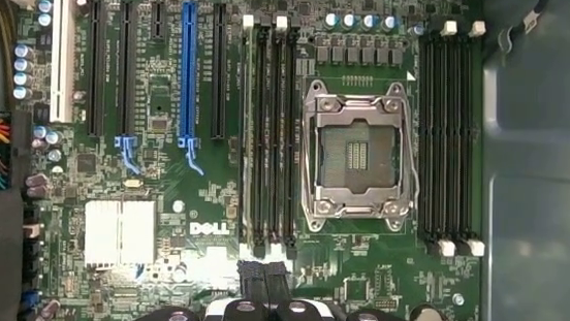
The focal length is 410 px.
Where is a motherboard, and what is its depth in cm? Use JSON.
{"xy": [260, 100], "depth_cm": 27.6}
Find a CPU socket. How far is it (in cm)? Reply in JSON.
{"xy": [359, 174], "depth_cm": 27.8}
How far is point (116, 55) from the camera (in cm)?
27.3
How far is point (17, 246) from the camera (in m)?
0.24
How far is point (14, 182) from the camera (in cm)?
24.8
